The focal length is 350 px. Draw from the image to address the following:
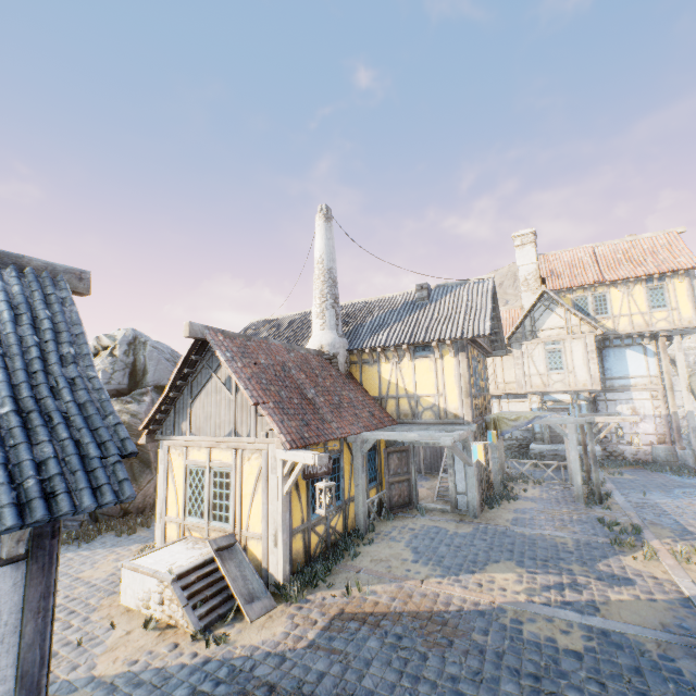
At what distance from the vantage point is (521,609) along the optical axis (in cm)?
638

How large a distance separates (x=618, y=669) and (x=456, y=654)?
221 cm

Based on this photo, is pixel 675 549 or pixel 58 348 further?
pixel 675 549

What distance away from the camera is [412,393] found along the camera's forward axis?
12914 mm

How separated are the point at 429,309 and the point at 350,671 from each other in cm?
1161

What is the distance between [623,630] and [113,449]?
8166mm

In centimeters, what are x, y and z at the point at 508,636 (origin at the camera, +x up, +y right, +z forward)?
(-471, 262, 568)

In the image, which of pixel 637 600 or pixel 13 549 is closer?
pixel 13 549

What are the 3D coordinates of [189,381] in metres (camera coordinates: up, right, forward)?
(-0.88, -4.20, 9.23)

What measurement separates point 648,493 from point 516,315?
1301 cm

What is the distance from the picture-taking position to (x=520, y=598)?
6723 mm

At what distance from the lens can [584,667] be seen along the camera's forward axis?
499 cm

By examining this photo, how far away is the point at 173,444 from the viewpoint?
9195 mm

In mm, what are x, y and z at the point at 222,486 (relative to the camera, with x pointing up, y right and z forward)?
(-3300, -2989, 8281)

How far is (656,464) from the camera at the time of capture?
17.2 metres

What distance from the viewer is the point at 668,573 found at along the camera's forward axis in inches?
293

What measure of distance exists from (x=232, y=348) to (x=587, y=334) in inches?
765

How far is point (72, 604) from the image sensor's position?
708 centimetres

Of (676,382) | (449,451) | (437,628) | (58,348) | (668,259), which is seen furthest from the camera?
(676,382)

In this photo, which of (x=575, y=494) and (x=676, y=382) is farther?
(x=676, y=382)

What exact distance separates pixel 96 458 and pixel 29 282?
9.87ft

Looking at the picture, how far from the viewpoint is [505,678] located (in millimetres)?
4852

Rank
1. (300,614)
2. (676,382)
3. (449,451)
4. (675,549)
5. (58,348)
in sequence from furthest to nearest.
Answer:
(676,382)
(449,451)
(675,549)
(300,614)
(58,348)
